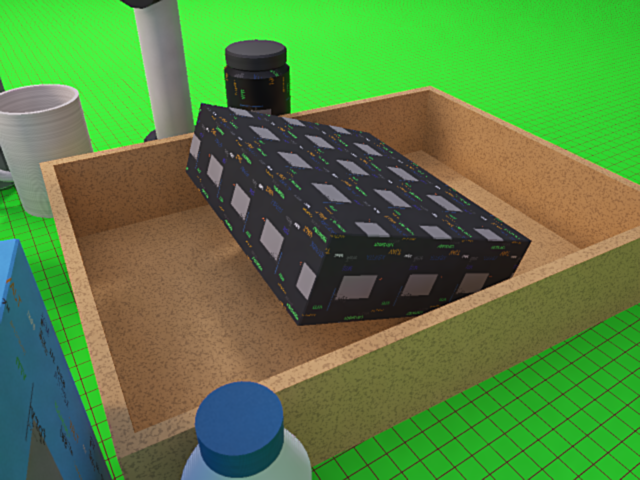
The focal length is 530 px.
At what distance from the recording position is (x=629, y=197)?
40.9 cm

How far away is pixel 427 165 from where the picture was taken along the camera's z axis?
1.936 ft

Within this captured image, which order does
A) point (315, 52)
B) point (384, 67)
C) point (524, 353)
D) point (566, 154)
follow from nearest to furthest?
point (524, 353) < point (566, 154) < point (384, 67) < point (315, 52)

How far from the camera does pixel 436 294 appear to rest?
1.143ft

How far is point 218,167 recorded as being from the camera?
1.288 feet

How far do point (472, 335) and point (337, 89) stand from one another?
1.862 feet

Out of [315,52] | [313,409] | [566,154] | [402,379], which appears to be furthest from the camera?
[315,52]

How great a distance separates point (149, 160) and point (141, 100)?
0.332 metres

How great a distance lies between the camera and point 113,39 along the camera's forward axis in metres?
1.016

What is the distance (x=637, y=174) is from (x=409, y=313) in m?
0.394

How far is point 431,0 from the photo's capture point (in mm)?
1335

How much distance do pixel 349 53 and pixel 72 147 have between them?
600 mm

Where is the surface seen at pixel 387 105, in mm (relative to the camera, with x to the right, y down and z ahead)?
(72, -143, 564)

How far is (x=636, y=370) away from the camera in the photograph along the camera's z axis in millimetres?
355

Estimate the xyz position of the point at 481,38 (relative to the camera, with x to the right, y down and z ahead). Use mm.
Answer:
(316, -395, 1042)

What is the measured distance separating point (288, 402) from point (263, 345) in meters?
0.115

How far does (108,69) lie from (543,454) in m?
0.837

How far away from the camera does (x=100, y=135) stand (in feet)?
2.152

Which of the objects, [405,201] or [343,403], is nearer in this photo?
[343,403]

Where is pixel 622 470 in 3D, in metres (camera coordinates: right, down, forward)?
(0.168, 0.128, 0.296)

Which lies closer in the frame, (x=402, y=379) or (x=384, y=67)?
(x=402, y=379)

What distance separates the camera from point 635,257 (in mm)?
363

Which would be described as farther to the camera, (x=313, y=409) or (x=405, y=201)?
(x=405, y=201)
